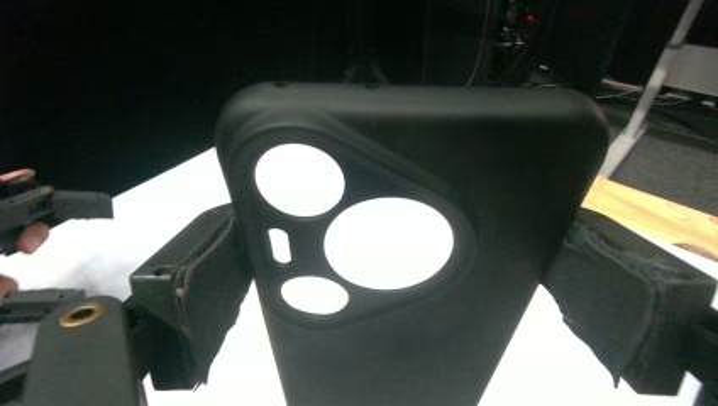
Give the depth of the black phone case located at [407, 254] relative to the camera. Measure in inches. A rough figure will do.
Answer: 3 inches.
How far off is the point at [402, 171] from whoever took this picture? Measure in inches. A rough figure will do.
Answer: 3 inches.
If you measured straight from the black phone case located at [407, 254] to the point at [402, 156] with a ruler, what would you get? Measure in inches. A rough figure will do.
Answer: 1 inch.
